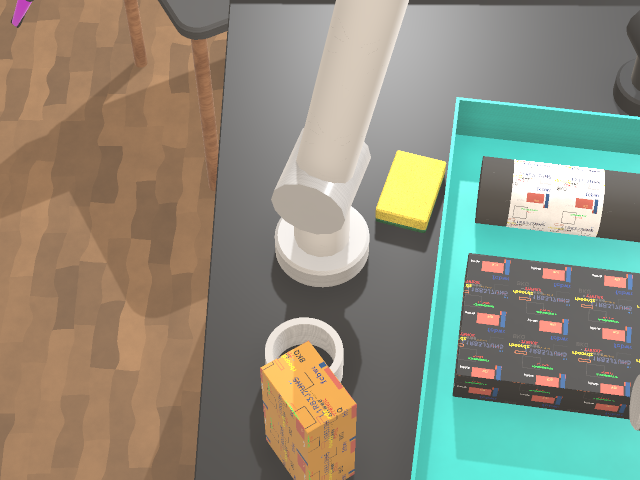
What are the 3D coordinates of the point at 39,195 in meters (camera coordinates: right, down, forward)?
(-0.563, -0.089, 2.618)

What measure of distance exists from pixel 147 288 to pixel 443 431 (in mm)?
1063

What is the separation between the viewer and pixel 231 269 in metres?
1.686

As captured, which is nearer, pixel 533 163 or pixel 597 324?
pixel 597 324

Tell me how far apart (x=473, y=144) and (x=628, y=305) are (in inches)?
13.67

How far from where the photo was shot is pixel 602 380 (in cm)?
152.1

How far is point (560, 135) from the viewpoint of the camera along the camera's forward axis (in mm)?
1780

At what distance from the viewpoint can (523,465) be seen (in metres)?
1.521

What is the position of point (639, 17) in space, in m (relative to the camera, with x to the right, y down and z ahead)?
(0.430, -0.299, 1.756)

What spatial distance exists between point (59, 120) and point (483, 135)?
121.1 centimetres

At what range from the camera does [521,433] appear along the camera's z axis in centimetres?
154.5

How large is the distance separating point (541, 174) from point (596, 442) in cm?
34.6

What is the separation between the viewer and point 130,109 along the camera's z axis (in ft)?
9.016

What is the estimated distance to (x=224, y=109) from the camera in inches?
72.58

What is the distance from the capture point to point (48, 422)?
7.628 feet

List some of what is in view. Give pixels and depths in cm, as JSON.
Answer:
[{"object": "box", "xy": [308, 416], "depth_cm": 137.0}]

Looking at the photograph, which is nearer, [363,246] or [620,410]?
[620,410]

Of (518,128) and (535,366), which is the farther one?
(518,128)
